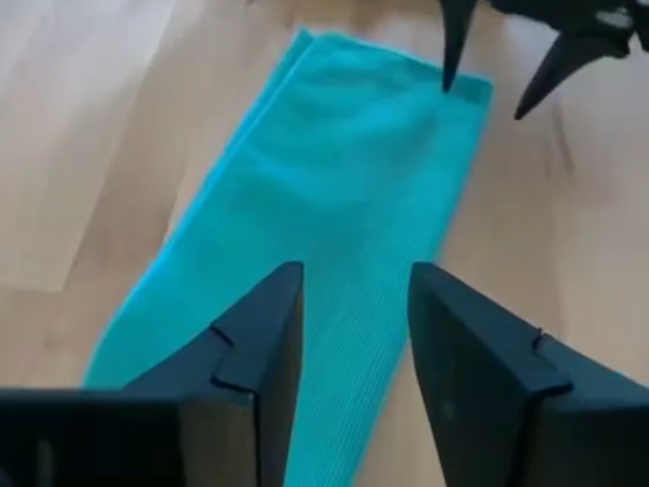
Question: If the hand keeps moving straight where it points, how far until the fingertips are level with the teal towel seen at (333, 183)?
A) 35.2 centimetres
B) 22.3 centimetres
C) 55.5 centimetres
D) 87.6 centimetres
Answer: B)

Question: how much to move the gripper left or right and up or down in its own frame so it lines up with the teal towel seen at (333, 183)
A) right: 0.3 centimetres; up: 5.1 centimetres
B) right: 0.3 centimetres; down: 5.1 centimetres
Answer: B)

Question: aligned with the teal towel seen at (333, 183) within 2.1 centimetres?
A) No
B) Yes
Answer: A)

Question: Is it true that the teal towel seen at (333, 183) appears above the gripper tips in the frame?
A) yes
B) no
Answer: A)

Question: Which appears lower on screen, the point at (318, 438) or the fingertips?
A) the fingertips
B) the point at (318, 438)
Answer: B)

